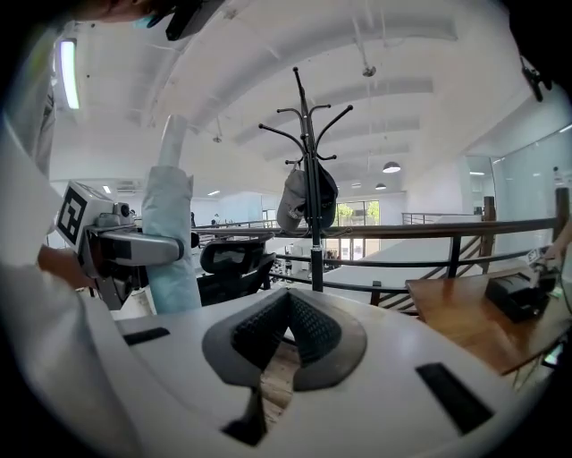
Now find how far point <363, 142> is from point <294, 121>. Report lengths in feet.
~7.2 feet
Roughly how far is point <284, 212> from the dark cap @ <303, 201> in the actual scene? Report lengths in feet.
About 0.3 feet.
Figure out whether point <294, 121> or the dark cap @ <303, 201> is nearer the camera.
The dark cap @ <303, 201> sits closer.
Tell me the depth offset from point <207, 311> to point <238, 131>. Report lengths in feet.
Estimated 9.6 feet.
